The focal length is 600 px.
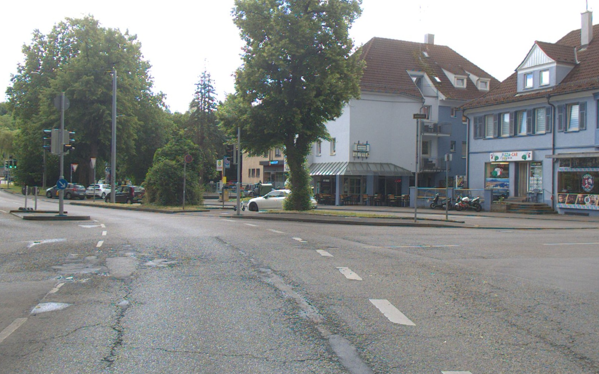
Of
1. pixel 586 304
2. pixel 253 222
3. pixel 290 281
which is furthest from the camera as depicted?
pixel 253 222

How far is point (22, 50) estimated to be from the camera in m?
75.8

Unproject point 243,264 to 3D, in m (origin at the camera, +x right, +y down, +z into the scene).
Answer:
(-1.04, 1.38, 11.13)

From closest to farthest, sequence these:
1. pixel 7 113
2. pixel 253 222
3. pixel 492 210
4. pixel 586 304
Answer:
pixel 586 304 → pixel 253 222 → pixel 492 210 → pixel 7 113

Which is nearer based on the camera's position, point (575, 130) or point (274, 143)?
point (274, 143)

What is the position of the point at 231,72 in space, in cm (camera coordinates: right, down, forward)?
(-304, -488, 2678)

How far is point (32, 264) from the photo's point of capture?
11413 mm

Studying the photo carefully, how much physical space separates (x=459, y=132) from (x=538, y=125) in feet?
42.0

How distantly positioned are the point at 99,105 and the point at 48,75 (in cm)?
1814

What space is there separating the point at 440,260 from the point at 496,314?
5.18 meters

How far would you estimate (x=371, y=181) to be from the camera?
159 ft

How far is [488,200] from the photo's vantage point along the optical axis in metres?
39.4

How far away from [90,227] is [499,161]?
31283 mm

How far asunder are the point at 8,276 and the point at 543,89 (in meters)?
37.0

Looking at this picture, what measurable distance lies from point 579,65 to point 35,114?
61.8 meters

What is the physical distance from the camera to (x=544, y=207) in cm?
3789

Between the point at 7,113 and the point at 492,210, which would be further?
the point at 7,113

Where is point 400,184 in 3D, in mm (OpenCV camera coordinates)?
(9571, -246, 56587)

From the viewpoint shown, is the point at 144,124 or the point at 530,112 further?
the point at 144,124

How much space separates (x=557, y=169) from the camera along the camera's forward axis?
38004mm

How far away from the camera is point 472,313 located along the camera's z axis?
7294 mm

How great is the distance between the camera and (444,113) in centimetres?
5169

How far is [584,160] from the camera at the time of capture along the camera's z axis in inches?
1423
